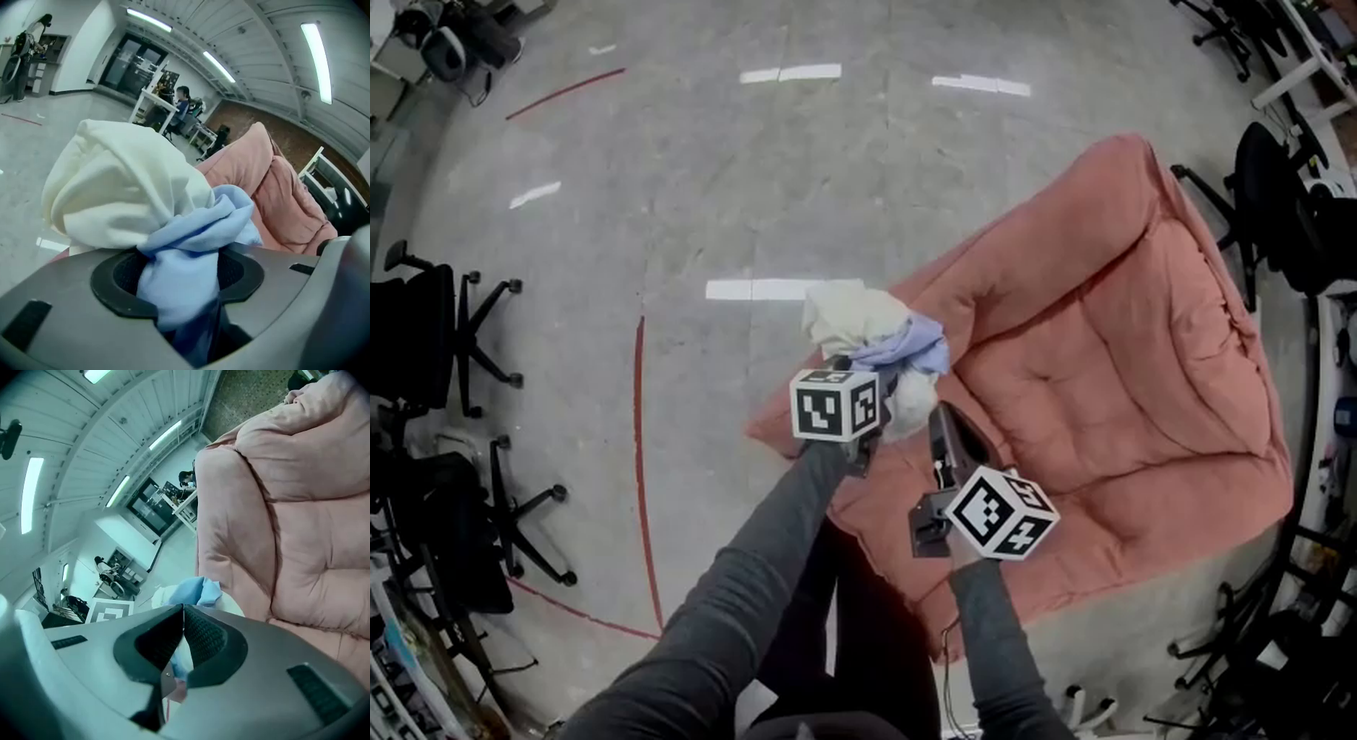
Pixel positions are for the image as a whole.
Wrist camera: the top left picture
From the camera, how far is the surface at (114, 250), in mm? Roughly 68 millimeters.
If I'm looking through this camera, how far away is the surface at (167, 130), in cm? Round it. Roughly 196 centimeters.
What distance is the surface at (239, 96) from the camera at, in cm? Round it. Roughly 332 centimeters.
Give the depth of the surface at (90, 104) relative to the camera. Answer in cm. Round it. Roughly 161 centimeters.
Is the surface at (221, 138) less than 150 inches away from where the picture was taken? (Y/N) Y.
